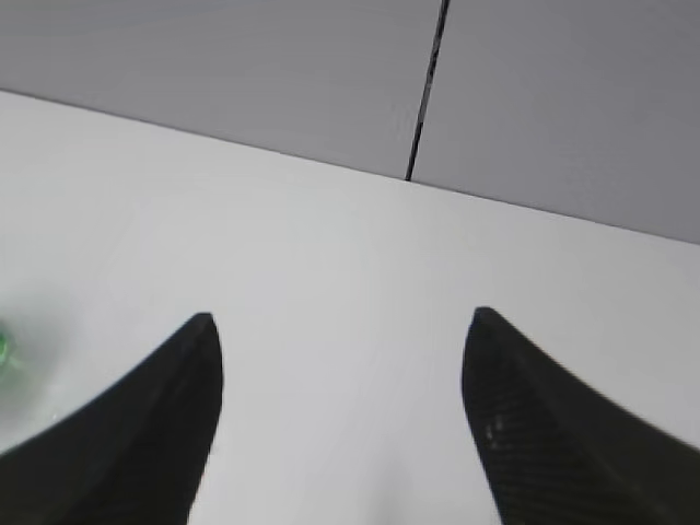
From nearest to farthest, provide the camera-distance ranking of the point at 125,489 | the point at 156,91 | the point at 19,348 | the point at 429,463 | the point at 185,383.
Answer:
the point at 125,489, the point at 185,383, the point at 429,463, the point at 19,348, the point at 156,91

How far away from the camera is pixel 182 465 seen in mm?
95

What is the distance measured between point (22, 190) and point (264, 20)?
0.209 metres

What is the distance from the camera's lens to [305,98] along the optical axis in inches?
13.38

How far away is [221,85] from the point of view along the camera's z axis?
351 mm

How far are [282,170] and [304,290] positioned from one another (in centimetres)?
9.9

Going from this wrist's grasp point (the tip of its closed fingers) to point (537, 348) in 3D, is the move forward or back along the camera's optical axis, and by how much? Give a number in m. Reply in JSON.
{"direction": "back", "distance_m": 0.020}

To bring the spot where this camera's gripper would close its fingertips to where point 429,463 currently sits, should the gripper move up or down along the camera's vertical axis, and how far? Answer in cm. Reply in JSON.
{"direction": "down", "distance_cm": 8.9}

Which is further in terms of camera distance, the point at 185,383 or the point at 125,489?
the point at 185,383

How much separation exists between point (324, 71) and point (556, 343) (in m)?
0.211

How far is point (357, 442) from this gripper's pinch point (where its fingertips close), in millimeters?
182

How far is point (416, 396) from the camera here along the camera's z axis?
0.298m

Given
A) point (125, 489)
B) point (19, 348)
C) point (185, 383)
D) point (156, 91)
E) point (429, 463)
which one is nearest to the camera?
point (125, 489)

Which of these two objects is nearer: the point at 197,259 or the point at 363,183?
the point at 197,259

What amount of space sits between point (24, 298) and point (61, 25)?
17.4cm

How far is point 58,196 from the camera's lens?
0.367 metres

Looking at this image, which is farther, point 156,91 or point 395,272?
point 156,91

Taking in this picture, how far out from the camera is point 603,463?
67mm

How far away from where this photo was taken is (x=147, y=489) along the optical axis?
0.078 m

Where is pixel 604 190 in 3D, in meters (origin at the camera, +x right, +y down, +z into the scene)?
(0.159, -0.033, 0.341)

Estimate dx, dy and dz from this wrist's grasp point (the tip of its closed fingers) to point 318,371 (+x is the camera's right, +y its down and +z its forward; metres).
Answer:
(-0.018, 0.048, 0.183)

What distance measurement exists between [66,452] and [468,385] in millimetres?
79

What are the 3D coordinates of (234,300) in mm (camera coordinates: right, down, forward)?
(-72, 35, 327)

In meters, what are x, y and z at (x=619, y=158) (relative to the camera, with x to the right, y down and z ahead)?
(0.156, -0.049, 0.316)

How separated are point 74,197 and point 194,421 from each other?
1.041 ft

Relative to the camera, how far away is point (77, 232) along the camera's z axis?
1.153ft

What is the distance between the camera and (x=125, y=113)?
15.85 inches
